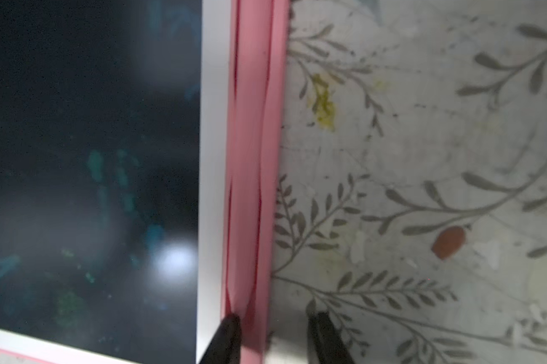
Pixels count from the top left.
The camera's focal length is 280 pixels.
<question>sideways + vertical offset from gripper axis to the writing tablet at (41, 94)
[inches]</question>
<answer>left 3.1 in, up 2.6 in</answer>
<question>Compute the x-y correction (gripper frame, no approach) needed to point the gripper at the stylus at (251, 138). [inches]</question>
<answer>left 0.4 in, up 2.2 in</answer>
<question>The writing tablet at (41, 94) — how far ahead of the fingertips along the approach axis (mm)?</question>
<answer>30 mm</answer>
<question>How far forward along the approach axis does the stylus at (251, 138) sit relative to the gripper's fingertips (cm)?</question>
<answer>1.7 cm</answer>
